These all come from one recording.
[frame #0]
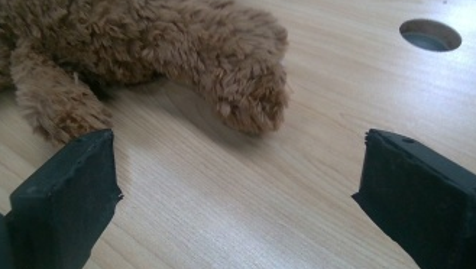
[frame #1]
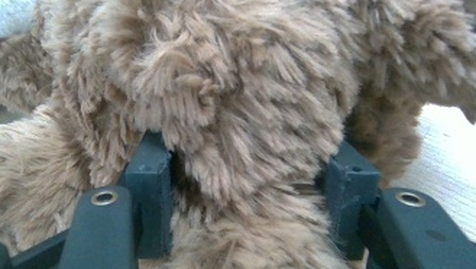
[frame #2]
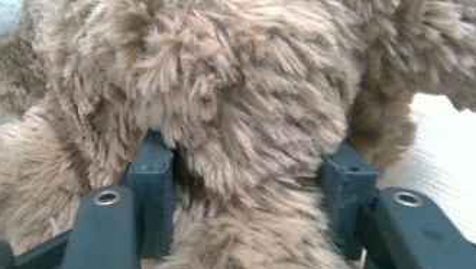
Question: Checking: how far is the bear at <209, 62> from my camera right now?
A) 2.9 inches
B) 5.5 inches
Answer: A) 2.9 inches

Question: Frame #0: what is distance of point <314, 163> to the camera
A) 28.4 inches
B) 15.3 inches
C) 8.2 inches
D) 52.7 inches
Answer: C) 8.2 inches

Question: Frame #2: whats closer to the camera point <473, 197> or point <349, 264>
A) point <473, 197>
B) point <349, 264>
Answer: B) point <349, 264>

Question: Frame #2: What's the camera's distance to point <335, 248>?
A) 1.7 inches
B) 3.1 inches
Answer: B) 3.1 inches

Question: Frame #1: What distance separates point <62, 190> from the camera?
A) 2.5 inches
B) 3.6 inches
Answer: B) 3.6 inches

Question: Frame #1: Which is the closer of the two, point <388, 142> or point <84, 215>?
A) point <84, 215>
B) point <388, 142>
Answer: A) point <84, 215>

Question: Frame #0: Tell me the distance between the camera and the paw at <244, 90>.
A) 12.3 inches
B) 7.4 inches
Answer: B) 7.4 inches

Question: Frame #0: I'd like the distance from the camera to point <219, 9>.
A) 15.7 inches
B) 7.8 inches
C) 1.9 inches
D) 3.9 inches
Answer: B) 7.8 inches

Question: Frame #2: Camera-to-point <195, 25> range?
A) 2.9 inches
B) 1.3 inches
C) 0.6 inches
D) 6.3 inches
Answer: A) 2.9 inches

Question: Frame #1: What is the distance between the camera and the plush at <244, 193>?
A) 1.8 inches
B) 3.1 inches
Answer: B) 3.1 inches

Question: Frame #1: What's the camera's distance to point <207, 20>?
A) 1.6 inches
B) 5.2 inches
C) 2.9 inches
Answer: C) 2.9 inches

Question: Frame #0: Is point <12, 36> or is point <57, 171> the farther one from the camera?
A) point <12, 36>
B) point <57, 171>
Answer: A) point <12, 36>

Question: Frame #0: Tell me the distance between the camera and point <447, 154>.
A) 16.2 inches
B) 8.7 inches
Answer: B) 8.7 inches

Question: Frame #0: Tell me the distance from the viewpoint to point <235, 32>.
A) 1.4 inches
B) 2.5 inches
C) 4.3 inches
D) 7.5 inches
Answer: D) 7.5 inches

